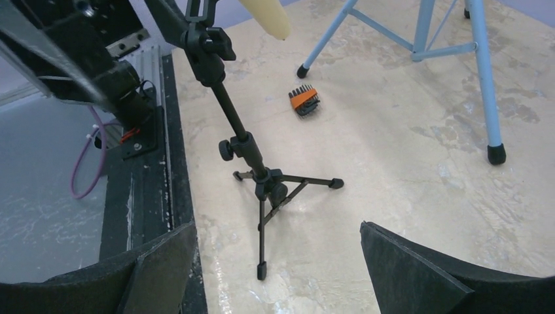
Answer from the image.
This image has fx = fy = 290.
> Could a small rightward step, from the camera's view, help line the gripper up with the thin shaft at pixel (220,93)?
no
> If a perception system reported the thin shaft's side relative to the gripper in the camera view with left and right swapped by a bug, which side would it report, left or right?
right
